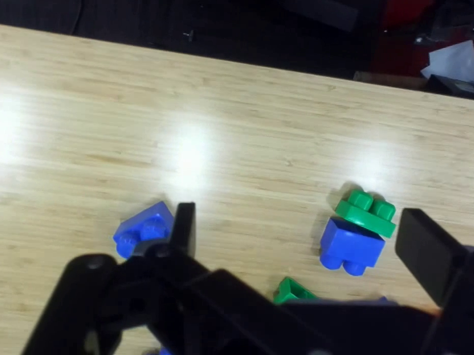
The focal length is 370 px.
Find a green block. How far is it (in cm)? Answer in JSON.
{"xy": [367, 212], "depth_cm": 43.1}
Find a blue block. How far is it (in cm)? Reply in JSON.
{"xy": [351, 244], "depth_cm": 44.3}
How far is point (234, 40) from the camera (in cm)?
121.9
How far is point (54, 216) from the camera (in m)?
0.455
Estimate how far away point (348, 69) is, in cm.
124.7
